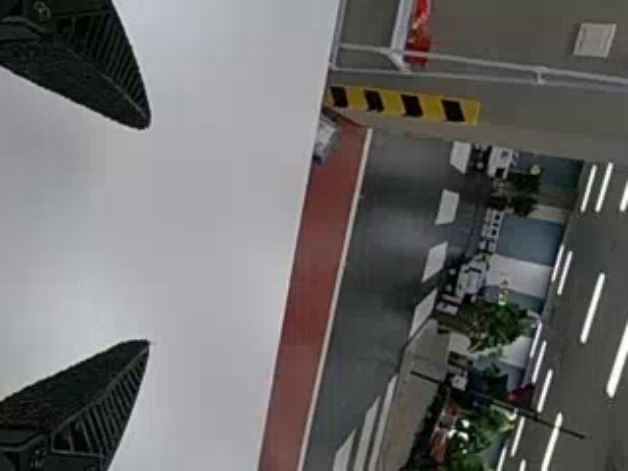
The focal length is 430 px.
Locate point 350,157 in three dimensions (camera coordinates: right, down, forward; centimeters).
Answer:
(24.3, -51.7, 283.6)

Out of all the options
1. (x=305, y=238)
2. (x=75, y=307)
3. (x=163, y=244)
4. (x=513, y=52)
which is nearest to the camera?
(x=75, y=307)

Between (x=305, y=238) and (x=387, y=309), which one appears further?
(x=387, y=309)

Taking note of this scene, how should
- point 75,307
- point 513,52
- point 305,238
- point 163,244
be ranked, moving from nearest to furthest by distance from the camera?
point 75,307 → point 163,244 → point 513,52 → point 305,238

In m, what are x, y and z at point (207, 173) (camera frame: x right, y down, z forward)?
(-0.092, -0.053, 0.366)

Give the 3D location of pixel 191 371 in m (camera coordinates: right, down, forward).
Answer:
(-0.119, 0.133, 0.414)

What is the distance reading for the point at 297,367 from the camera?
290.4cm

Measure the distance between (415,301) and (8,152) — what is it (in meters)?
6.389

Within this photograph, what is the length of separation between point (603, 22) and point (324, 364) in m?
2.754

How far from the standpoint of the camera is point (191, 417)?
0.431m

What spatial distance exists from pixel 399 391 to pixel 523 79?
588.2cm

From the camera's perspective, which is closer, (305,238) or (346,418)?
(305,238)

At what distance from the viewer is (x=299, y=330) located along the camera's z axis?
277.0 cm

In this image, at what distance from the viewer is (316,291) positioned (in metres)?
2.879

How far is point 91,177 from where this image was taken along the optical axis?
0.890ft

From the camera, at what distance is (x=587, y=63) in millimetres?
1663

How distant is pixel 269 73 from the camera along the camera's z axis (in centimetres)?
40.8

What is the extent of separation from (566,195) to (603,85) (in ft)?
39.894

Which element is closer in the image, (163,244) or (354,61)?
(163,244)

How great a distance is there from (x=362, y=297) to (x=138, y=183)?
3.621 m

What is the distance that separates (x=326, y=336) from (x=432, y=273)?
444.1cm

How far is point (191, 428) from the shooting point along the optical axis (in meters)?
0.436

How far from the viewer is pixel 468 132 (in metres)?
2.240
